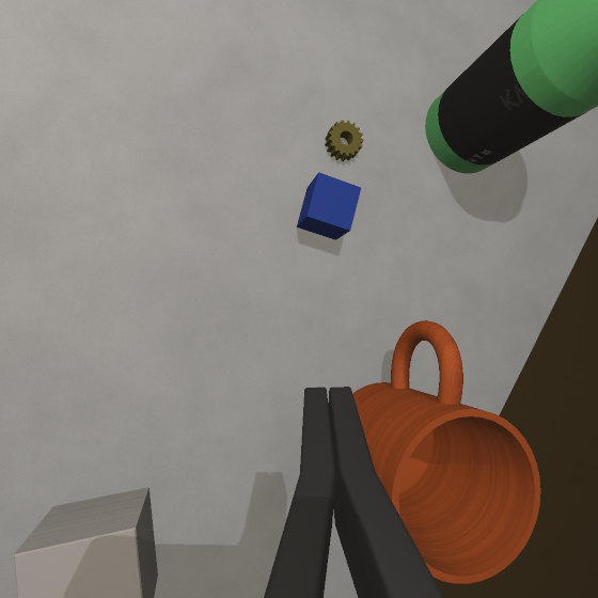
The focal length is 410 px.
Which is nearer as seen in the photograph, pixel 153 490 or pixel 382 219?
pixel 153 490

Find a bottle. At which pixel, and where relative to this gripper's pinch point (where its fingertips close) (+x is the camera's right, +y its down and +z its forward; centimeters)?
[519, 87], offset (9.6, -13.4, 7.4)

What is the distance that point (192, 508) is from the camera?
0.716 ft

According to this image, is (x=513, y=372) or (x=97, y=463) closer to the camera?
(x=97, y=463)

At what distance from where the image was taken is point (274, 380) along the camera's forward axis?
232mm

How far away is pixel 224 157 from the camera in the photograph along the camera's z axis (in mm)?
234

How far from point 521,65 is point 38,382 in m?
0.276

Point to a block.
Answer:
[91,550]

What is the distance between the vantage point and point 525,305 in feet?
0.899

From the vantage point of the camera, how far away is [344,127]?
0.243 metres

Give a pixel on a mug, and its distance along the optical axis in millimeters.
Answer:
[454, 467], 225 millimeters

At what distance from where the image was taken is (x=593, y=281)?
136.3 cm

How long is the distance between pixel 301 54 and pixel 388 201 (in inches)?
4.05

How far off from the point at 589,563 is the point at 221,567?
1593 millimetres

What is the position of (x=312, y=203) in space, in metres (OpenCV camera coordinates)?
(0.007, -0.051, 0.218)

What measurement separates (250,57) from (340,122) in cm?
6.5

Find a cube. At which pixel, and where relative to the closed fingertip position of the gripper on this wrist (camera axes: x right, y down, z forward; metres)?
(329, 206), offset (0.008, -0.084, 0.101)

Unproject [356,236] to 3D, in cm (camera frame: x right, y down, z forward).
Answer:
(3.5, -3.8, 24.9)

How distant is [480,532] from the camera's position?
0.186m

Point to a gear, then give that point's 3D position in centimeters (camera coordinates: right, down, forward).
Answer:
[348, 136], at (3.0, -9.8, 24.7)

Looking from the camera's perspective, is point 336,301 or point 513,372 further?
point 513,372

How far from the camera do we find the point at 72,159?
0.707ft
